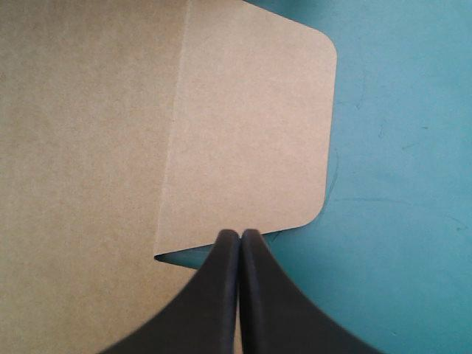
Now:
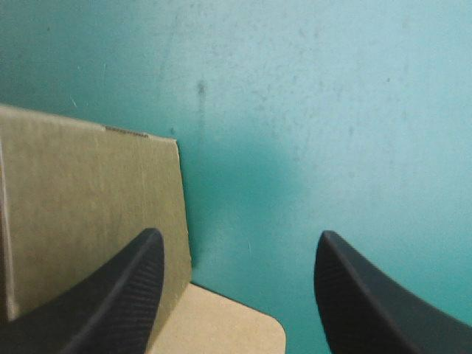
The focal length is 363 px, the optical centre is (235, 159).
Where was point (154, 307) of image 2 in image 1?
on the gripper
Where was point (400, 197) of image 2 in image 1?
out of view
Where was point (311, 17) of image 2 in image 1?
out of view
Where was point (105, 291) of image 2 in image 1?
on the gripper
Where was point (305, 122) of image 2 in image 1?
out of view
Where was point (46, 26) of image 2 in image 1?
out of view
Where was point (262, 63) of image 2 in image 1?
out of view
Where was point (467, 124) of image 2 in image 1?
out of view
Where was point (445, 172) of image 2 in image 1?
out of view
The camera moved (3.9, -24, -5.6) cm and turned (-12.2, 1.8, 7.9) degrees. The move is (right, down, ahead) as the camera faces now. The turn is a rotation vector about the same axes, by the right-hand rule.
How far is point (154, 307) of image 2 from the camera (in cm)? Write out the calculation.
Same point in image 1: it moves with the camera, so can't triangulate
Estimated depth ≈ 11.1 cm
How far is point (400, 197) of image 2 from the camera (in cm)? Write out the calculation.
Same point in image 1: out of view, so can't triangulate
Estimated depth ≈ 26.5 cm
